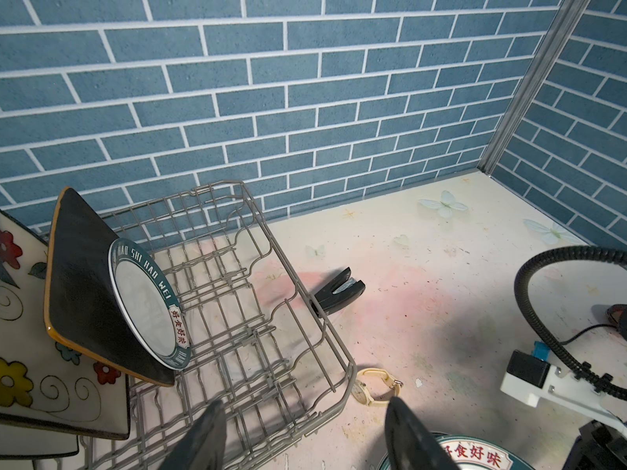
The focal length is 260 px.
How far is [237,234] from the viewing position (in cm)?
54.2

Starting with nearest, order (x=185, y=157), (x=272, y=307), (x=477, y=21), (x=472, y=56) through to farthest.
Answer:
(x=272, y=307), (x=185, y=157), (x=477, y=21), (x=472, y=56)

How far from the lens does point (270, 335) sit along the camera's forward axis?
0.409 meters

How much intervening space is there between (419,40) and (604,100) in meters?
0.434

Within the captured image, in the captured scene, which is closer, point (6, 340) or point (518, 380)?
point (6, 340)

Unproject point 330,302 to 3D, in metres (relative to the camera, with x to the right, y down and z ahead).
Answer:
(0.026, 0.107, 0.429)

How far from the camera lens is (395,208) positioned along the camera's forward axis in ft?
2.130

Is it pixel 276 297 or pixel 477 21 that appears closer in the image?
pixel 276 297

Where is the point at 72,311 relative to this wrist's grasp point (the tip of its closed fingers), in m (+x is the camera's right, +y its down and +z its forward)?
(-0.221, 0.010, 0.141)

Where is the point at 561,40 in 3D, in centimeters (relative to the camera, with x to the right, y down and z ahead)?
(56.3, -41.2, 64.6)

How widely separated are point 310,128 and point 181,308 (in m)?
0.399

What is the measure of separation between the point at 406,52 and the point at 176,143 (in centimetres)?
46.1

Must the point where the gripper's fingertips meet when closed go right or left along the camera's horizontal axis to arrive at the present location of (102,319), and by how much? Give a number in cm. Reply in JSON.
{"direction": "left", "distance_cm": 22.2}

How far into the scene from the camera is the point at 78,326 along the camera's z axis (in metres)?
0.230

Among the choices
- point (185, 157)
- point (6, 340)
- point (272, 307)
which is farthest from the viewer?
point (185, 157)

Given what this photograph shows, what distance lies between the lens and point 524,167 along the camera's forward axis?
760 millimetres

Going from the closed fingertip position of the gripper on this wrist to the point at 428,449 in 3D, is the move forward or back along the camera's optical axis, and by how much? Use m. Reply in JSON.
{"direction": "back", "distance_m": 0.025}

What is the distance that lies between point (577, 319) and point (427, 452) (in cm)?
59.9

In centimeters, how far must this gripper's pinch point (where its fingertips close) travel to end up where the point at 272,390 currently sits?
30.2

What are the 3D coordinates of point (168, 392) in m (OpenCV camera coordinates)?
(-0.199, 0.203, 0.344)

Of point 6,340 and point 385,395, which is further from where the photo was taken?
point 385,395

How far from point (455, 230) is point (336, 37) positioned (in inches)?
17.36

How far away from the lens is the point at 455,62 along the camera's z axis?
0.601 metres

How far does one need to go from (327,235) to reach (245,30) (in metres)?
0.356

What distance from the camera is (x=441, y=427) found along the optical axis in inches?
13.36

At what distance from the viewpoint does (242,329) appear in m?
0.416

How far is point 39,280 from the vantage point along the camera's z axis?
0.294m
